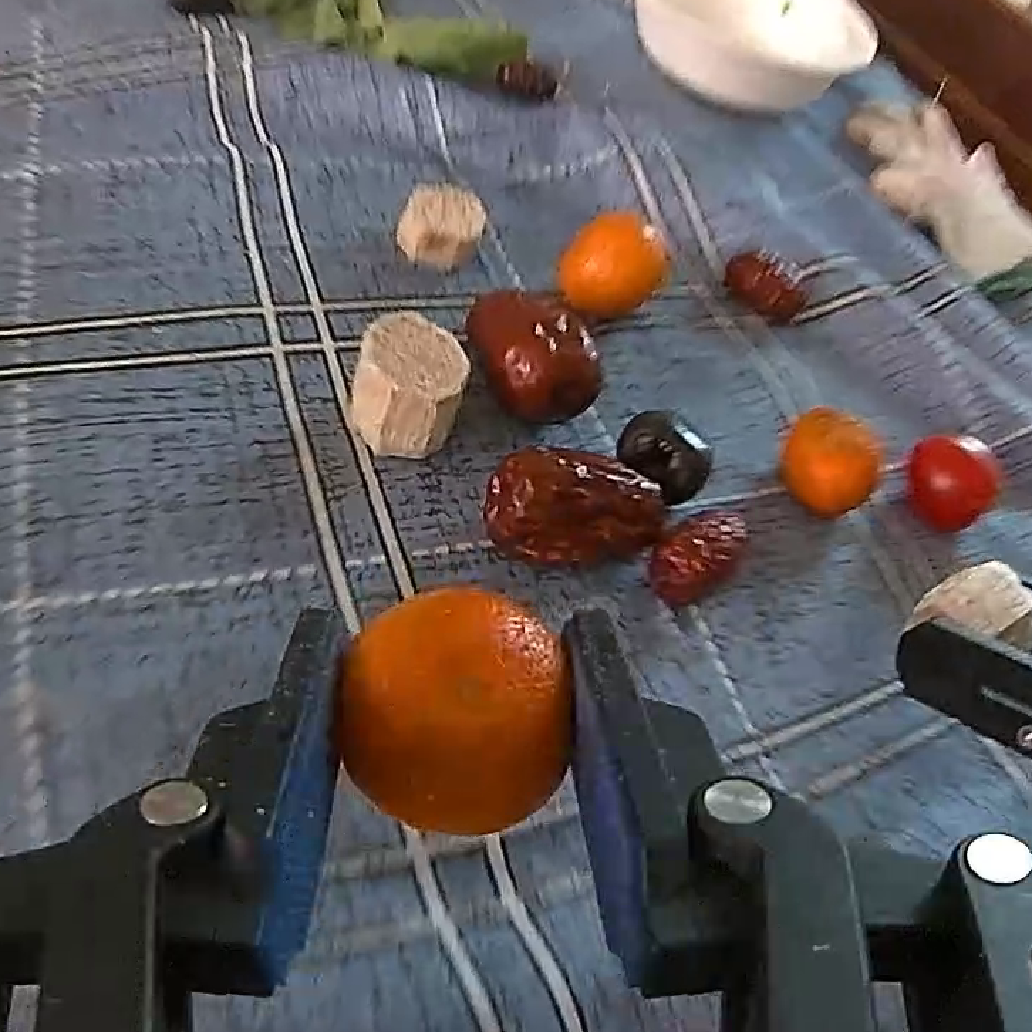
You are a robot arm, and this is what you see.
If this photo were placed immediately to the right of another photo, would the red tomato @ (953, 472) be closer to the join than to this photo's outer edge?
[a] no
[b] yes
[a]
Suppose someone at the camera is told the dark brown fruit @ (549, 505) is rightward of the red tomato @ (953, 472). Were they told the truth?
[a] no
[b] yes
[a]
